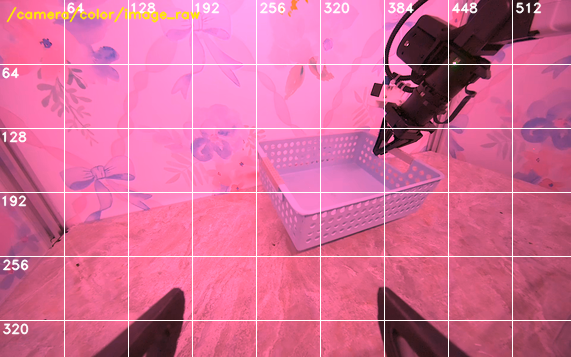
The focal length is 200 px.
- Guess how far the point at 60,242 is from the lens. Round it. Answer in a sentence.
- The camera is 42 cm from the point at 60,242.
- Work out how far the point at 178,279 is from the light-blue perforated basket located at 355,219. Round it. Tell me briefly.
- roughly 30 cm
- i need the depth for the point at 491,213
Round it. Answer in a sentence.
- The point at 491,213 sits about 44 cm away.
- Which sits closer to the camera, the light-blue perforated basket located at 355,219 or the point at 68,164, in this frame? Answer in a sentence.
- That's the light-blue perforated basket located at 355,219.
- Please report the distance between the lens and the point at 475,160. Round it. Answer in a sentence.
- I'd say 70 cm.
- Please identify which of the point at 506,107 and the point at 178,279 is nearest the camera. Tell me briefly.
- Closer: the point at 178,279
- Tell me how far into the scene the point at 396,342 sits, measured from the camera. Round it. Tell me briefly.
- 8 cm, roughly.
